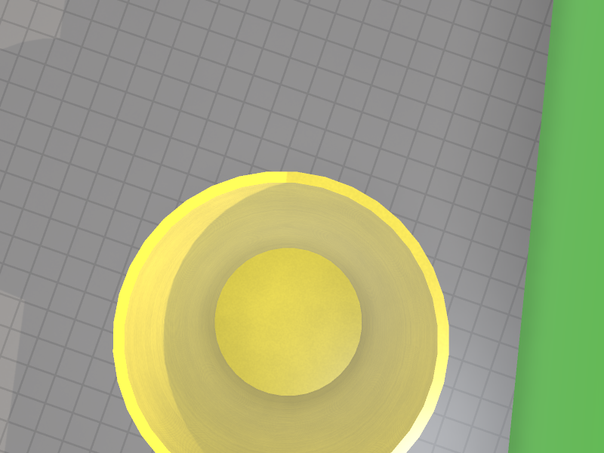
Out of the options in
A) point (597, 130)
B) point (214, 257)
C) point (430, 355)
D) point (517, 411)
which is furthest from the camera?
point (517, 411)

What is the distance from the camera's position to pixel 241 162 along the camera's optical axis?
14.25 inches

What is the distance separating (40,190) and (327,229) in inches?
5.00

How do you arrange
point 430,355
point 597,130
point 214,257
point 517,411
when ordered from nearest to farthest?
point 430,355 → point 597,130 → point 214,257 → point 517,411

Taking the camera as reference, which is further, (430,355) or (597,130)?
(597,130)

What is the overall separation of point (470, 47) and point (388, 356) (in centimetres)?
13.6

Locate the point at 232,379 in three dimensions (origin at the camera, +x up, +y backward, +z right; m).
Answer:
(-0.057, -0.343, -0.026)

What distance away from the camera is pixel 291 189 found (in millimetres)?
255

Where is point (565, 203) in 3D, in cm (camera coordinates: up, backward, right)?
(0.8, -31.4, 9.0)

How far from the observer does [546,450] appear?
0.303 m

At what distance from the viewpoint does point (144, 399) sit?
0.251 metres

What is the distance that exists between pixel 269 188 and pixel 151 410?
0.225ft

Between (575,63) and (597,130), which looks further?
(575,63)

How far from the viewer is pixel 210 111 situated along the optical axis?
36.3 cm

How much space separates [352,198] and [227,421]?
9.4 cm

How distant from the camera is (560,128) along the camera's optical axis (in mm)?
332

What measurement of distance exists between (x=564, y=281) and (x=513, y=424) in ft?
0.245

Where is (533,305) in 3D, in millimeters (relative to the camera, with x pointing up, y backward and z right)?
(-29, -342, 86)

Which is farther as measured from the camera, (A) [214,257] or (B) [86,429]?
(B) [86,429]

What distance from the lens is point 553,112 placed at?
34.5 cm

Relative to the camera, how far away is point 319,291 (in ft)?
1.164

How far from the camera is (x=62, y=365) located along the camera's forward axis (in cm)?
35.7

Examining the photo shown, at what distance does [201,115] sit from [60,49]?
6.2 centimetres
